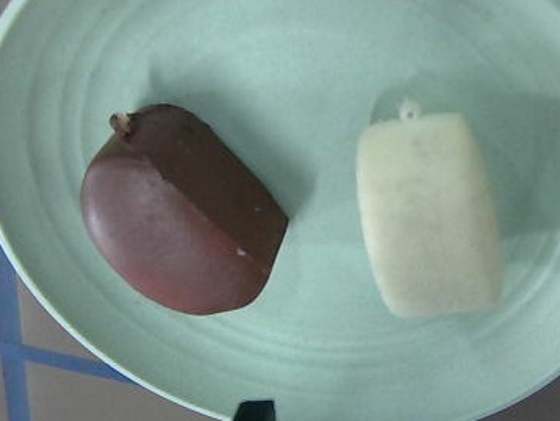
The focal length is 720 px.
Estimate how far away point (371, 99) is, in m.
0.218
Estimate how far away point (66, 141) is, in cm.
23.1
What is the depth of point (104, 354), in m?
0.256
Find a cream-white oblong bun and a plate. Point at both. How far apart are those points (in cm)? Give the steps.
Cream-white oblong bun: pixel (427, 204), depth ≈ 19.5 cm
Plate: pixel (277, 8), depth ≈ 20.4 cm
Offset in the image plane ≈ 6.9 cm
Depth offset = 20.4 - 19.5 = 0.9 cm
Total distance = √(offset in the image plane² + depth offset²) = √(6.9² + 0.9²) = 7.0 cm
